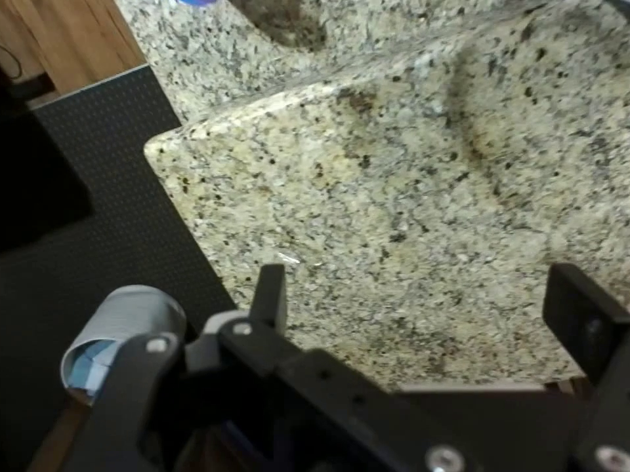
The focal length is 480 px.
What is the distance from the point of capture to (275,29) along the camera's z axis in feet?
1.80

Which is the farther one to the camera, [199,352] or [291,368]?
[199,352]

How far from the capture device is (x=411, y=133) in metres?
0.48

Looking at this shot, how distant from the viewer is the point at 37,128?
158.3cm

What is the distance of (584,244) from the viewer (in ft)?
1.76

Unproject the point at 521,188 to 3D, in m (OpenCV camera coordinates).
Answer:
(0.219, -0.051, 0.505)

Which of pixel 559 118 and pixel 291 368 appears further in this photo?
pixel 559 118

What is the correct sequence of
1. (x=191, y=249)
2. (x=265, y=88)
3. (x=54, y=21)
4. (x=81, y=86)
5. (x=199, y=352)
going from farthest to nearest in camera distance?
(x=191, y=249) > (x=81, y=86) > (x=54, y=21) > (x=265, y=88) > (x=199, y=352)

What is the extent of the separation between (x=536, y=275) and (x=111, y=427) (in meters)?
0.57

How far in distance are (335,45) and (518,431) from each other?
533 millimetres

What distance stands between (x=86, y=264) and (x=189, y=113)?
1476 mm

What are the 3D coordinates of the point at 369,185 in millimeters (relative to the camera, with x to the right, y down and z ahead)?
(59, -55, 519)

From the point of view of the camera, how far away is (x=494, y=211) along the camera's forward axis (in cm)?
52.2

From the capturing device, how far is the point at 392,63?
1.482 feet

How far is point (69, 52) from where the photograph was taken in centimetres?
144.7

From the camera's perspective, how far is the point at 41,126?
1578 millimetres

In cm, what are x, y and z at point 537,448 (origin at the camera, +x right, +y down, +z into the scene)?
(3.8, 3.6, 8.0)

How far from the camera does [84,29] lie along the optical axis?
1.41 meters

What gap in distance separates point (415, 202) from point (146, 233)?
1439 mm

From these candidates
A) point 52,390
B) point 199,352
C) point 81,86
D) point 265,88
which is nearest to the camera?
point 199,352

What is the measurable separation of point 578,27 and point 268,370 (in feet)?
1.48

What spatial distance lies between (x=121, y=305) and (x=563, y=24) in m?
1.73

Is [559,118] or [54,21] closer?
[559,118]
